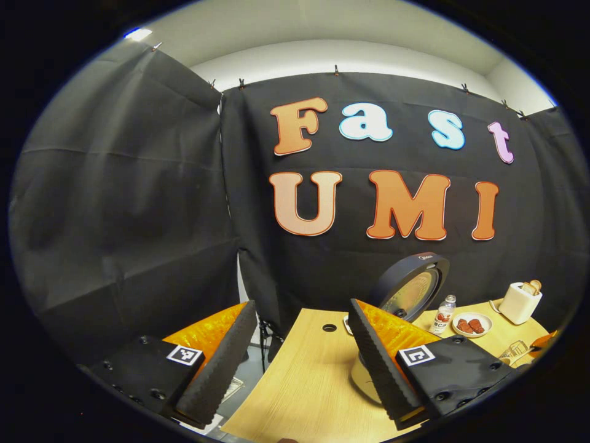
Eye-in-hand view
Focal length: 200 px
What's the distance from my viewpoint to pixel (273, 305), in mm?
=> 1061
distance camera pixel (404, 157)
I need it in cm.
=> 69.6
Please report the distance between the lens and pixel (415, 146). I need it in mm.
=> 675
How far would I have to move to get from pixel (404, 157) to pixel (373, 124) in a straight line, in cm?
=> 21.2
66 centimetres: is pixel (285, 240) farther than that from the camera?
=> Yes
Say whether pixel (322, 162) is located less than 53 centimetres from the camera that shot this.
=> No
